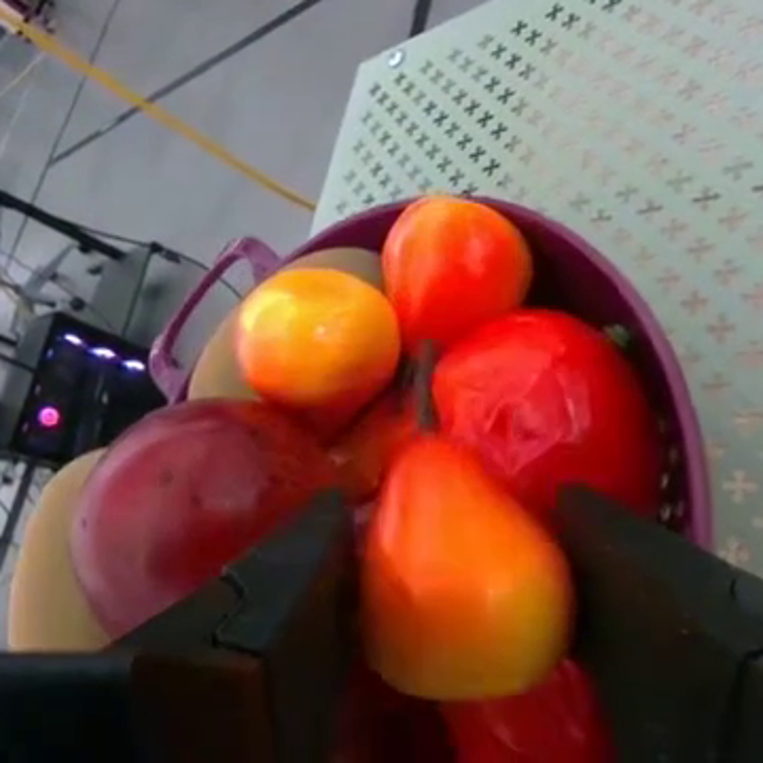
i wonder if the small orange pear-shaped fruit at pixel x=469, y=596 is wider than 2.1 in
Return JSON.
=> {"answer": false}
